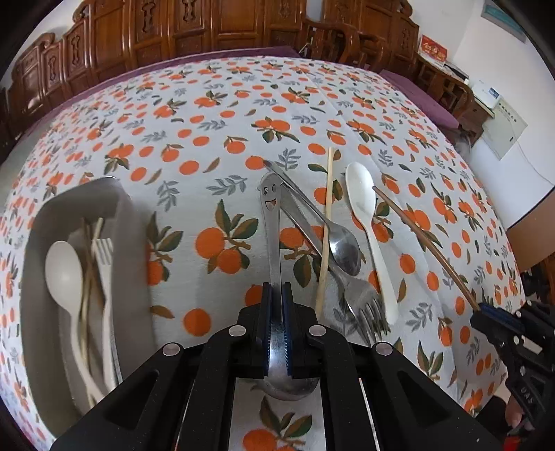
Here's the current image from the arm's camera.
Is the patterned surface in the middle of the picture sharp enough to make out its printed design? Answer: Yes, the printed design is clear and easy to make out.
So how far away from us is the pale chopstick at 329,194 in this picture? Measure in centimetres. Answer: 20.0
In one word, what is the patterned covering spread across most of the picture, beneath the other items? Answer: Tablecloth
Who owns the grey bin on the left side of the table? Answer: The photo can't tell us who owns the bin.
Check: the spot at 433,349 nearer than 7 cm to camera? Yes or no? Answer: No
